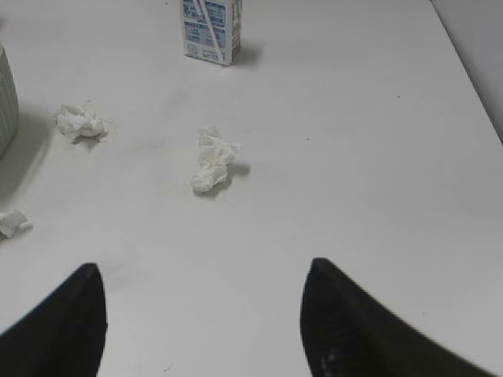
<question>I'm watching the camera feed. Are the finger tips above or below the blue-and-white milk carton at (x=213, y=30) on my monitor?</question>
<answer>below</answer>
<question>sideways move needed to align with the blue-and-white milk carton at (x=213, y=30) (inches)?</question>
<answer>0.6 right</answer>
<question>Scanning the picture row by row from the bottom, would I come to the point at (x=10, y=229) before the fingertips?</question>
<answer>no</answer>
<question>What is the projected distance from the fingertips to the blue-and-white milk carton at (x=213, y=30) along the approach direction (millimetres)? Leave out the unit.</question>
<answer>420</answer>
